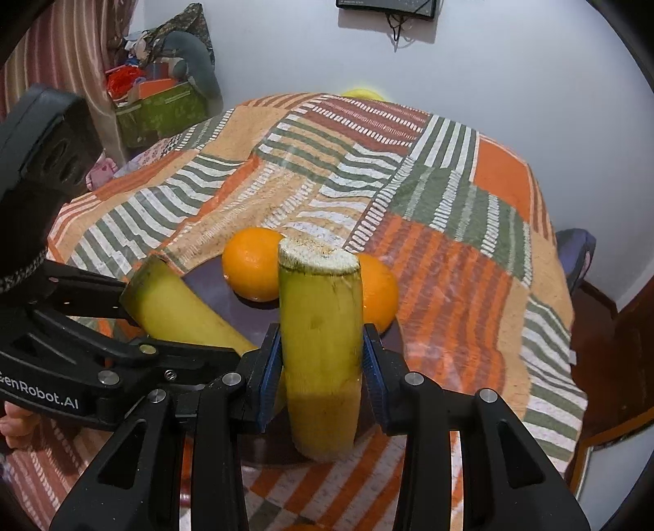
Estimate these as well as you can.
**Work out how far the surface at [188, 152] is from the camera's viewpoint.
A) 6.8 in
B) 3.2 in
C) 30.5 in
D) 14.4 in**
D)

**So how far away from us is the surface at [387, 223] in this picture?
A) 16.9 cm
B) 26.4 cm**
B)

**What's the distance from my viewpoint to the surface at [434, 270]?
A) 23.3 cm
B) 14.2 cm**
A)

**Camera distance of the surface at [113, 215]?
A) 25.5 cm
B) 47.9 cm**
A)

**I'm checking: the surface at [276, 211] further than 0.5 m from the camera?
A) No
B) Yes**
A)

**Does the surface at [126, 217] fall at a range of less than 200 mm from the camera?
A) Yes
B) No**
B)

